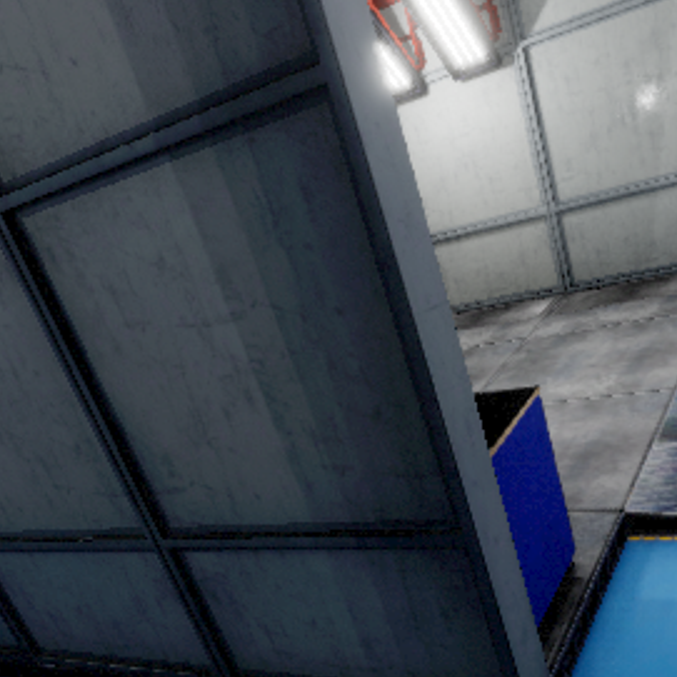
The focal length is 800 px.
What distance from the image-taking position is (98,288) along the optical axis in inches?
156

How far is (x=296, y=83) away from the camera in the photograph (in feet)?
9.96

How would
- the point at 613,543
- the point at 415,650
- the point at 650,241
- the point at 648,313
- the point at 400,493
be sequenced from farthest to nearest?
the point at 650,241, the point at 648,313, the point at 613,543, the point at 415,650, the point at 400,493

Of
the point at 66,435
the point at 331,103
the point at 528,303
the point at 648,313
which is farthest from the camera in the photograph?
the point at 528,303

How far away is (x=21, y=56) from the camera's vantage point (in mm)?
3684

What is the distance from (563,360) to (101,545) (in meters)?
5.31

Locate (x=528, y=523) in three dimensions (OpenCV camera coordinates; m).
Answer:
(1.00, 0.99, 4.06)

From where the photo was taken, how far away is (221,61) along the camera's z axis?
3.22 metres

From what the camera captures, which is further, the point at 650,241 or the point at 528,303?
the point at 528,303

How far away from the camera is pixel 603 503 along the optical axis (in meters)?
5.33

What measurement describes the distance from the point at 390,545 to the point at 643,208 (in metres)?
7.73

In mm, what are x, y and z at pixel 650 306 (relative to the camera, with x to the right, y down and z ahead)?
(3505, -278, 9123)

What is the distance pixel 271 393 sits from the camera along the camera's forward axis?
145 inches

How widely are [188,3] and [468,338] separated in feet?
24.6

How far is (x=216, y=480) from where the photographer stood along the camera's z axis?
408cm

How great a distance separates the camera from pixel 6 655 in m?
5.95

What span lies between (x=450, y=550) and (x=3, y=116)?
8.98 ft

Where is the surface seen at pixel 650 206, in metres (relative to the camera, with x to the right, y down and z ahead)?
(3.75, -1.46, 10.02)

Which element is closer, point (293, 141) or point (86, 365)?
point (293, 141)

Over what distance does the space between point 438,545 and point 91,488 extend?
87.6 inches

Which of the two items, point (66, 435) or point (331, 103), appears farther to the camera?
point (66, 435)

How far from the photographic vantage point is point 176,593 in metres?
4.54

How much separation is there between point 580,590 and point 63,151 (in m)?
3.50
